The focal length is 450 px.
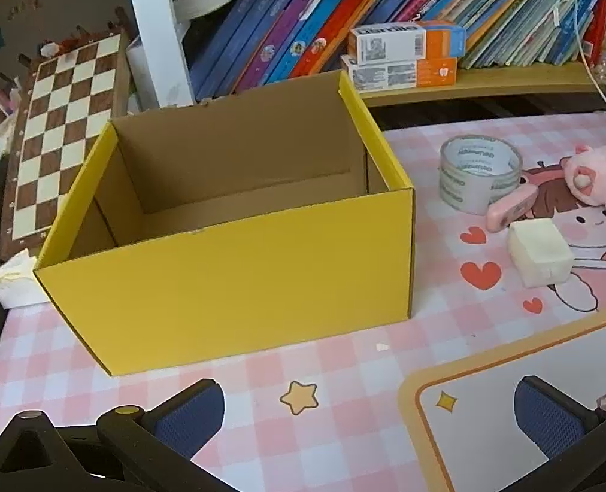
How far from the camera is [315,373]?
0.301 metres

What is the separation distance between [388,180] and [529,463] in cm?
20.2

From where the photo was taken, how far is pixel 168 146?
0.429 m

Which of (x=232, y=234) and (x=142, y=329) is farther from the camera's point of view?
(x=142, y=329)

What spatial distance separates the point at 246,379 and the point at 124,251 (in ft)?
0.410

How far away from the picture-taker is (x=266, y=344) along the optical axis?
1.043ft

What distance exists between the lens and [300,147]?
452 millimetres

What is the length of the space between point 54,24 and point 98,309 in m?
0.644

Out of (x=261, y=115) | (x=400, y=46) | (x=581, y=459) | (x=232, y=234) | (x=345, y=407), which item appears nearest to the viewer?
(x=581, y=459)

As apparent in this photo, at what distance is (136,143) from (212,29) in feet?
0.706

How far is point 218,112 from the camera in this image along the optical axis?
16.37 inches

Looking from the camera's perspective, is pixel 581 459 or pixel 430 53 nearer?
pixel 581 459

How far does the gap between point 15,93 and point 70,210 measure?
0.464 metres

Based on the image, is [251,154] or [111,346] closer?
[111,346]

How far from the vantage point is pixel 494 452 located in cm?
23.5

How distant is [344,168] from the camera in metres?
0.473

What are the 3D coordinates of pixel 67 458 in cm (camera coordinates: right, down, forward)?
(-4.6, 3.8, 6.9)

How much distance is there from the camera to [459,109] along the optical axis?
0.646 m

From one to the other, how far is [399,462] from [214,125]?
34.0cm

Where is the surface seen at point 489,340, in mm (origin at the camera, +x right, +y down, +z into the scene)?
(134, 68, 297)

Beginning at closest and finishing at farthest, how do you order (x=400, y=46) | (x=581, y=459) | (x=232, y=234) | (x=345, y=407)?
(x=581, y=459)
(x=232, y=234)
(x=345, y=407)
(x=400, y=46)

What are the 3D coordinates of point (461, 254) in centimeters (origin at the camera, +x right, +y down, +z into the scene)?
(13.5, 0.6, 36.7)

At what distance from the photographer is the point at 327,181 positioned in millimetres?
471
